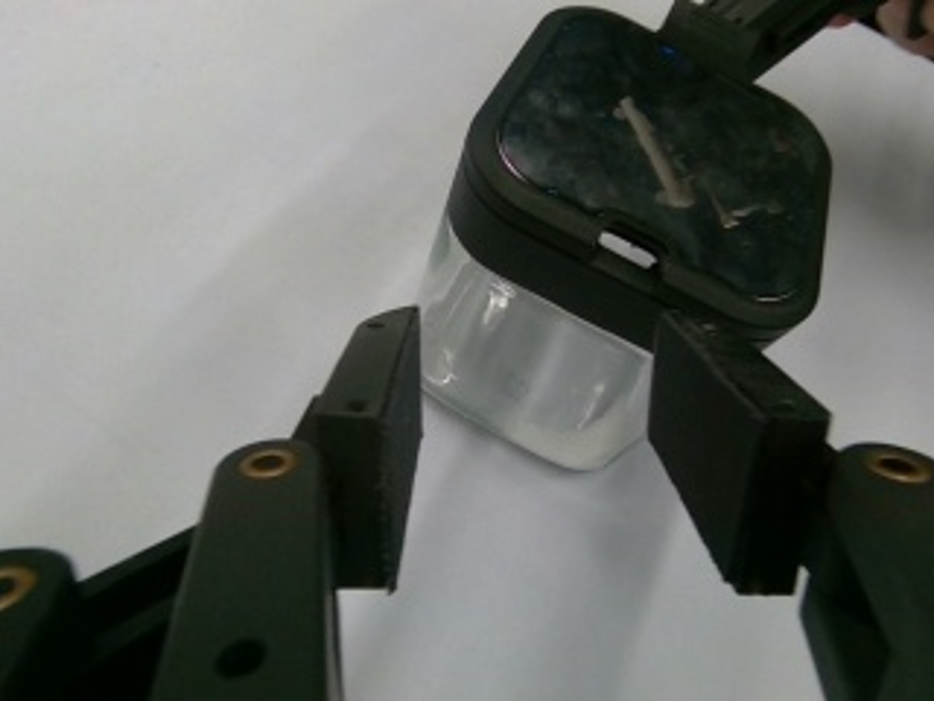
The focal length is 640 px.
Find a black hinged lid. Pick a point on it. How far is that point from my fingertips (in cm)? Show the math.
Where the fingertips would meet: pixel (532, 362), depth ≈ 11.2 cm
Black hinged lid: pixel (631, 153), depth ≈ 12.5 cm
Forward = object depth − fingertip depth = 12.5 − 11.2 = 1.3 cm
Right of the fingertips ≈ 2.1 cm
Down from the fingertips ≈ -4.1 cm
Straight-line distance = √(forward² + right² + down²) = √(1.3² + 2.1² + (-4.1)²) = 4.8 cm
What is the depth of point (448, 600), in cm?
15.6
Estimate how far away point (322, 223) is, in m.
0.205
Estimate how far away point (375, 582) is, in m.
0.079
